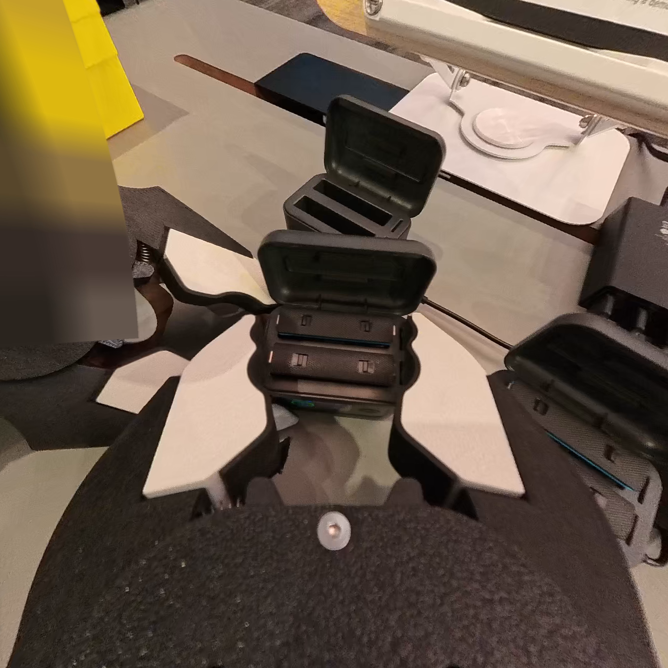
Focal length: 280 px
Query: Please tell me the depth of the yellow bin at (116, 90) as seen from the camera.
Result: About 0.261 meters.
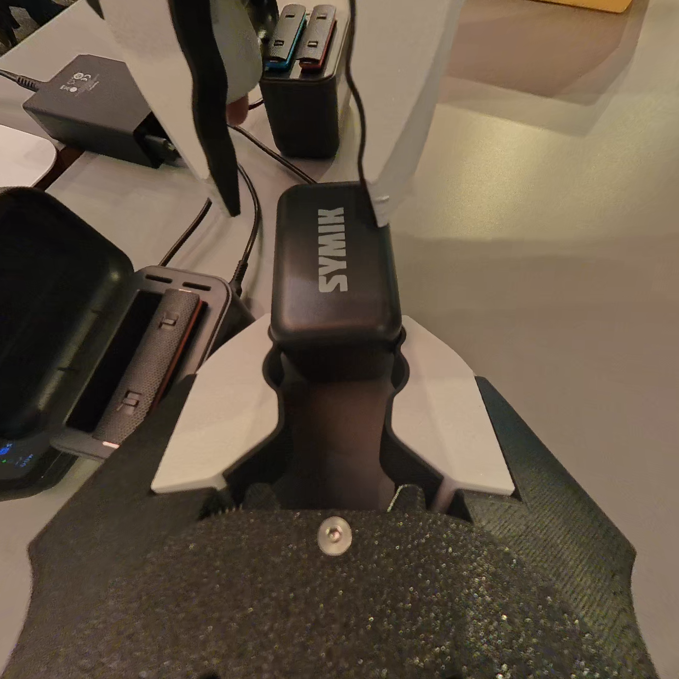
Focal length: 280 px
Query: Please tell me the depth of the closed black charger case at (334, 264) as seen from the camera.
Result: About 0.105 meters.
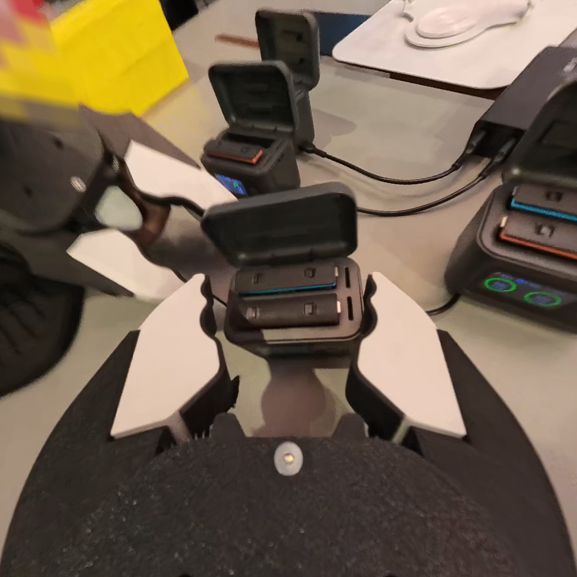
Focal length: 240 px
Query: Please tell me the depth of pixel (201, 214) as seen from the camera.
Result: About 0.164 meters.
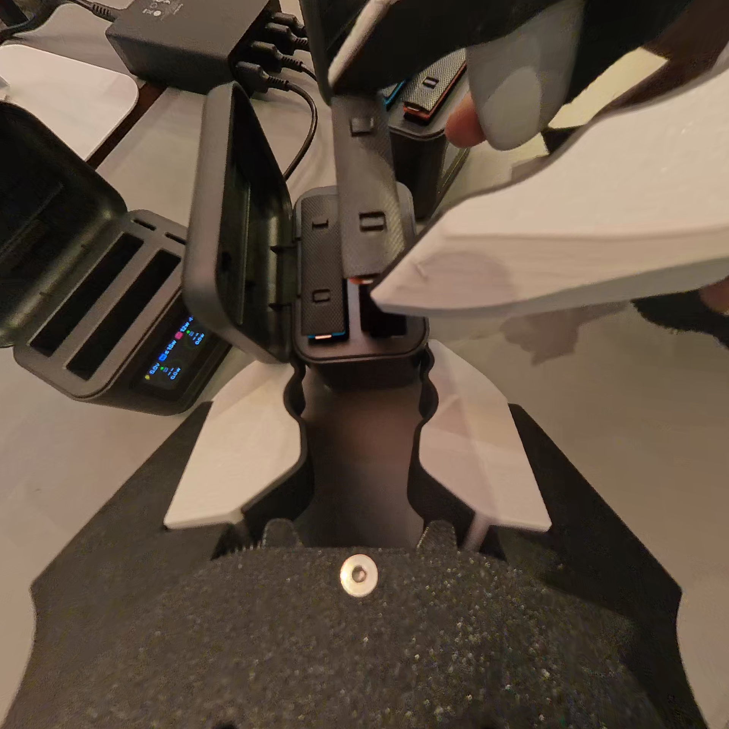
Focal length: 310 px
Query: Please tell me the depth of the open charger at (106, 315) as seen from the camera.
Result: About 0.115 meters.
